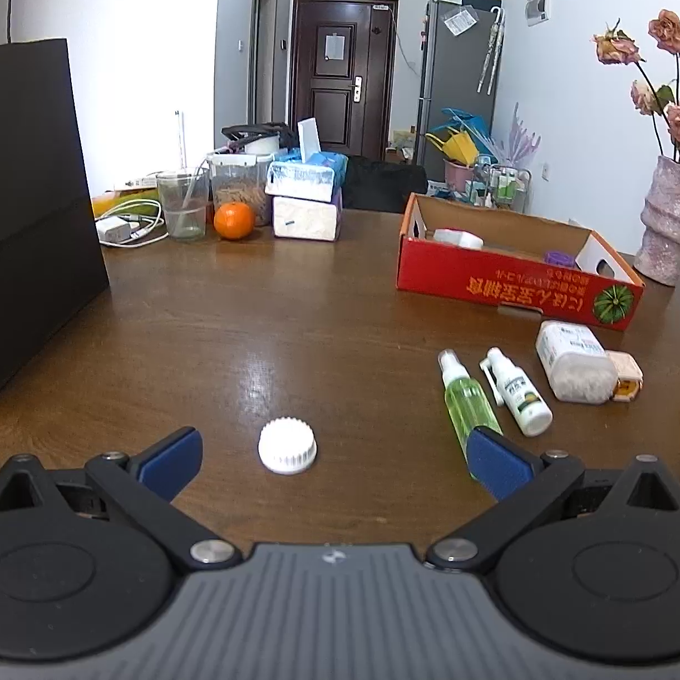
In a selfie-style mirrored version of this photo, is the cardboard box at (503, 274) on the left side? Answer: yes
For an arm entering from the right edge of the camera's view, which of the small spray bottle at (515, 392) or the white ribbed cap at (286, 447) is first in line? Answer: the small spray bottle
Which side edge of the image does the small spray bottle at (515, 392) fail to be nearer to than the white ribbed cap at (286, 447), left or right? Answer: left
